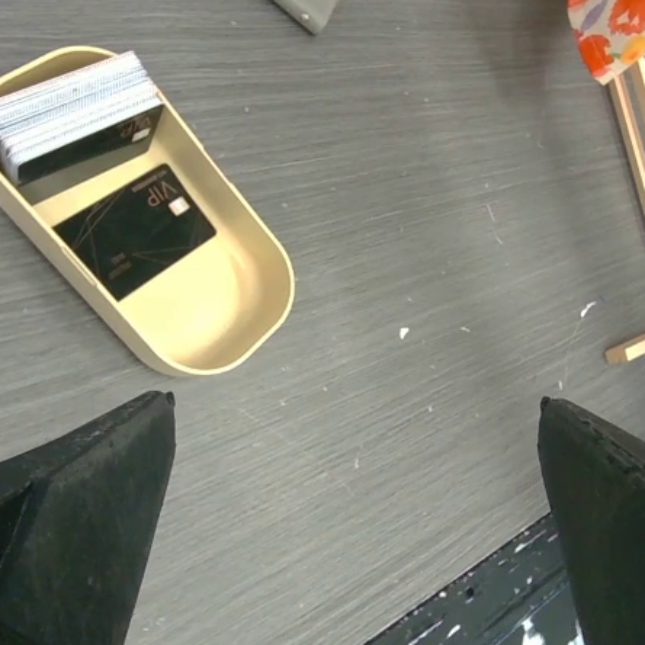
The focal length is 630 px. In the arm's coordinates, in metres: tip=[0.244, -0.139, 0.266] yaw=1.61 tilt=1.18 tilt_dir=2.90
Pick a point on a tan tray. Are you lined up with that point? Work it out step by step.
Tan tray: pixel (195, 320)
Spot straight below the gripper: (110, 437)
Error right in the image ≈ 0.043 m
Error up in the image ≈ 0.072 m
Image right, in the arm's axes = (cos(yaw), sin(yaw)) = (cos(1.61), sin(1.61)) = (-0.039, 0.999)
Image up, in the arm's axes = (-sin(yaw), cos(yaw)) = (-0.999, -0.039)
Move = error right × image right + error up × image up = 0.043 × (-0.039, 0.999) + 0.072 × (-0.999, -0.039) = (-0.074, 0.040) m
Target = tip + move = (0.244, -0.139) + (-0.074, 0.040) = (0.170, -0.099) m
Length of the move = √((-0.074)² + 0.040²) = 0.084 m
Lined up (within 0.02 m)? 0.084 ≥ 0.02, so no
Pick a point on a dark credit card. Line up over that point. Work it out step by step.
Dark credit card: pixel (135, 233)
Spot straight below the gripper: (110, 437)
Error right in the image ≈ 0.002 m
Error up in the image ≈ 0.119 m
Image right, in the arm's axes = (cos(yaw), sin(yaw)) = (cos(1.61), sin(1.61)) = (-0.039, 0.999)
Image up, in the arm's axes = (-sin(yaw), cos(yaw)) = (-0.999, -0.039)
Move = error right × image right + error up × image up = 0.002 × (-0.039, 0.999) + 0.119 × (-0.999, -0.039) = (-0.119, -0.003) m
Target = tip + move = (0.244, -0.139) + (-0.119, -0.003) = (0.125, -0.142) m
Length of the move = √((-0.119)² + (-0.003)²) = 0.119 m
Lined up before the move (within 0.02 m)? 0.119 ≥ 0.02, so no
